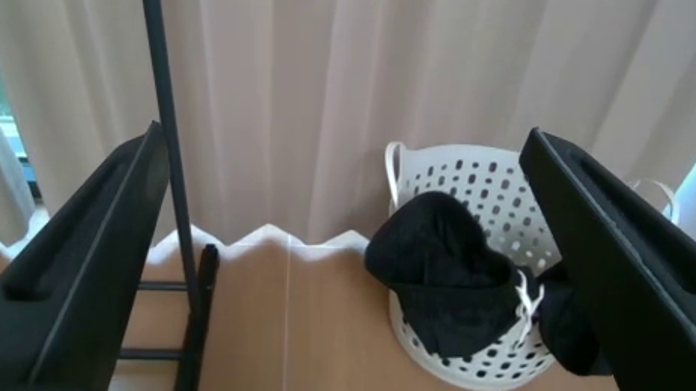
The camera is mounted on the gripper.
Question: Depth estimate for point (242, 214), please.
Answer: 109.3 centimeters

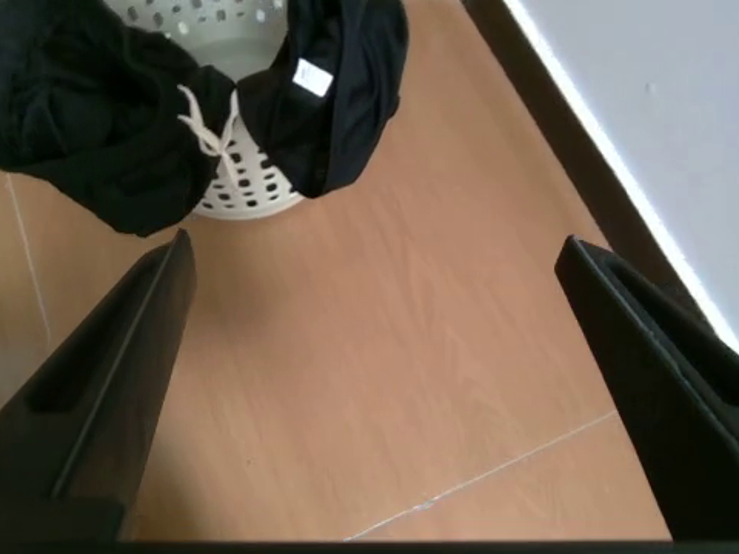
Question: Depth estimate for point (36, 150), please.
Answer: 41.7 centimeters

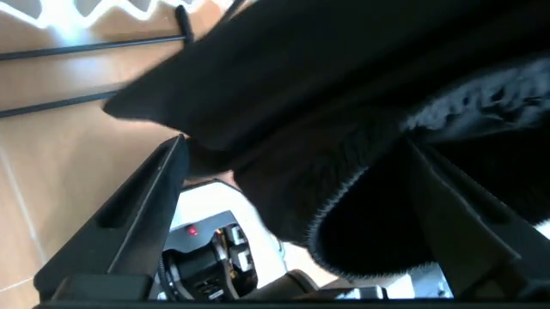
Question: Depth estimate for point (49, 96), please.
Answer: 88.8 centimeters

